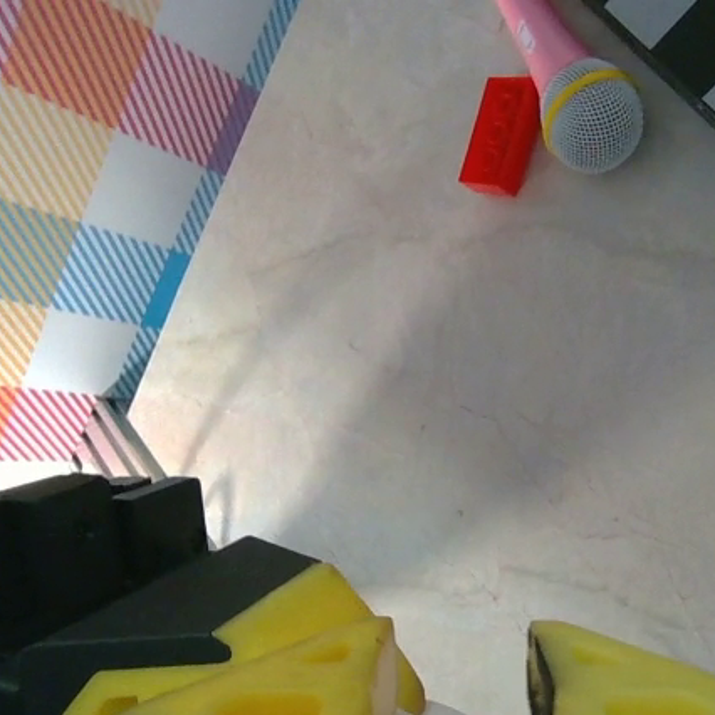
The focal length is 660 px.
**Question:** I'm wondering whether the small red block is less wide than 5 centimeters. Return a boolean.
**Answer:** True

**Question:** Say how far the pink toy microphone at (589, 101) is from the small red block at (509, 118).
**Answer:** 7.0 centimeters.

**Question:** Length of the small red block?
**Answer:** 6.7 centimeters.

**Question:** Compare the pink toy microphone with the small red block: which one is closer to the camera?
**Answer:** The pink toy microphone.

